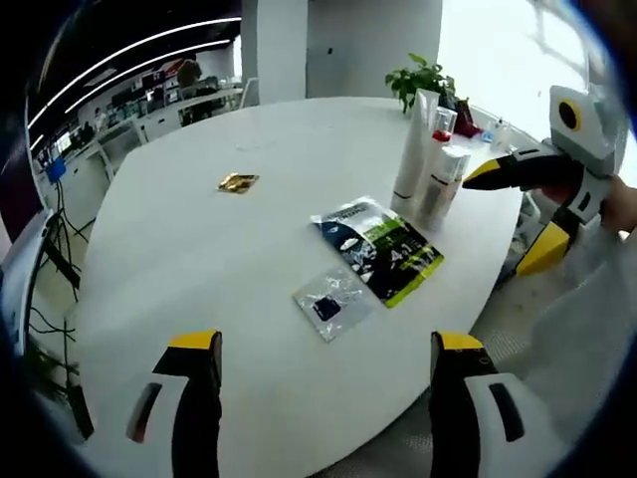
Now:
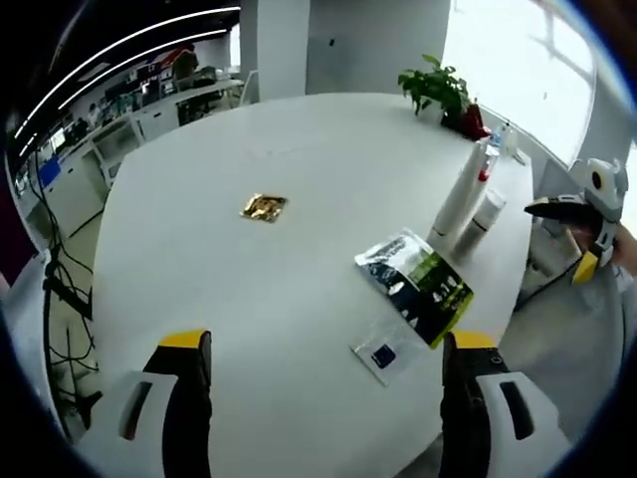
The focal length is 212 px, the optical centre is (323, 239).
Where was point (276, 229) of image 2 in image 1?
[245, 199]
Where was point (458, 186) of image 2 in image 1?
[408, 142]
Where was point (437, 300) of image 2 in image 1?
[396, 258]
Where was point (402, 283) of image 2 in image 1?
[356, 239]
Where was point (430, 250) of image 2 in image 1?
[393, 215]
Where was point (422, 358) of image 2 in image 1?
[375, 315]
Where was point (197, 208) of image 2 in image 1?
[183, 187]
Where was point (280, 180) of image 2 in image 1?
[256, 164]
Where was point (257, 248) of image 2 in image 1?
[225, 213]
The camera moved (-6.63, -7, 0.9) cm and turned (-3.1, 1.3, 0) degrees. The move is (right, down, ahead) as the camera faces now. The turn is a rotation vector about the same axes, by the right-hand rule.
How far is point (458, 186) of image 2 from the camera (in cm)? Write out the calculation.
Match in image 1: (408, 142)
Lens distortion: too large to triangulate
Estimated depth ≈ 22.1 cm
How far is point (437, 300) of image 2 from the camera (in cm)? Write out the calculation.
Match in image 1: (396, 258)
Lens distortion: too large to triangulate
Estimated depth ≈ 24.3 cm
